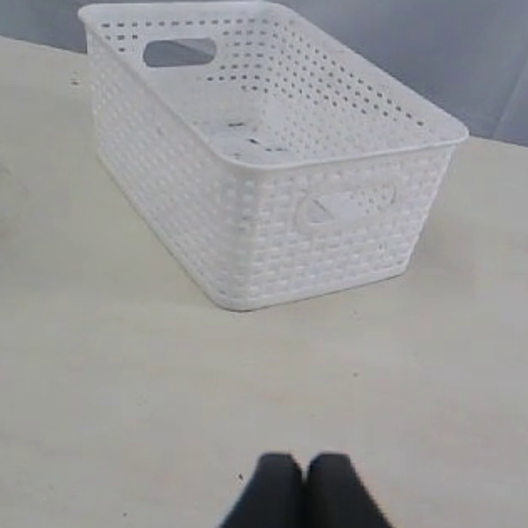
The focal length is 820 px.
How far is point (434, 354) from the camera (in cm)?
43.0
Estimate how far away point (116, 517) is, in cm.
31.8
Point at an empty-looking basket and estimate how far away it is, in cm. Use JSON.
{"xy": [250, 213], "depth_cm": 38.4}
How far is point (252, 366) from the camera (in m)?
0.400
